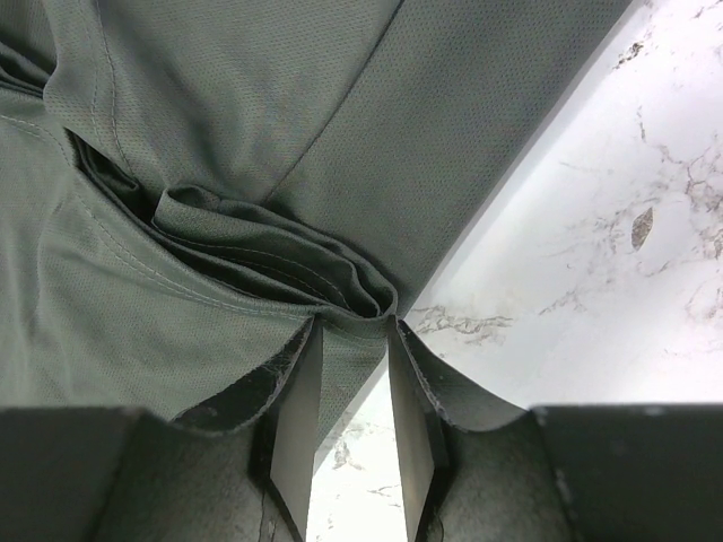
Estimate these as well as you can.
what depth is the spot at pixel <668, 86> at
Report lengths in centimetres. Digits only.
13.6
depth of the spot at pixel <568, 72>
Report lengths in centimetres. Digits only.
13.8
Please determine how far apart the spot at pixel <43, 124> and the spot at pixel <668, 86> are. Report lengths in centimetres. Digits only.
22.6
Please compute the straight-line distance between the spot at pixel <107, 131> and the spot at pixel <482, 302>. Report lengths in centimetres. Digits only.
14.2
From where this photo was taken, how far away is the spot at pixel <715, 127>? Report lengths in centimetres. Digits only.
13.6
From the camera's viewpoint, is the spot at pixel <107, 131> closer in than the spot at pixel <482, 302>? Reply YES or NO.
YES.
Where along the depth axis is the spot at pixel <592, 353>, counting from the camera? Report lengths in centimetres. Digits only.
16.0
